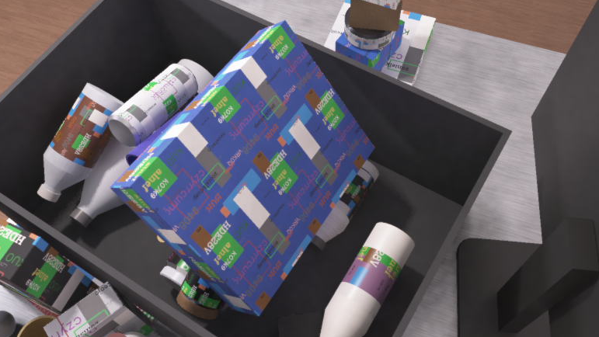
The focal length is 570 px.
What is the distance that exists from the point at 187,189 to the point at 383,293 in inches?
11.65

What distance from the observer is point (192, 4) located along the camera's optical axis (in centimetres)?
86.2

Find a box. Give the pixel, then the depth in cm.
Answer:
(95, 324), 65.6 cm

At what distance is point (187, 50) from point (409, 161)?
426mm

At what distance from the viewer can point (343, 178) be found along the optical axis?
30.09 inches

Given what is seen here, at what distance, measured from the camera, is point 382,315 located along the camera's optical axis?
815mm

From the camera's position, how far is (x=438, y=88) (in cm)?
100.7

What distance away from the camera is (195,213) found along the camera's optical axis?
62.2 cm

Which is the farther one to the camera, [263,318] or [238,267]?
[263,318]

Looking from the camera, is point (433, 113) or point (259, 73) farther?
point (433, 113)

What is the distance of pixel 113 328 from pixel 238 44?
0.450 m

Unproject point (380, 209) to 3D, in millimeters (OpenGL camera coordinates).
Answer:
(126, -64, -895)

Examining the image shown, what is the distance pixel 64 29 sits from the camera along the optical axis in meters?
2.031

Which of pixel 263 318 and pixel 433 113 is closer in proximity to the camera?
pixel 433 113

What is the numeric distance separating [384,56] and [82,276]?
0.585 meters

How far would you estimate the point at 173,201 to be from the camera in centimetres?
60.6

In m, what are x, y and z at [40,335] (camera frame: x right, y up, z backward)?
(-0.354, -0.227, -0.770)

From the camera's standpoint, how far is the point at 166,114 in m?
0.773
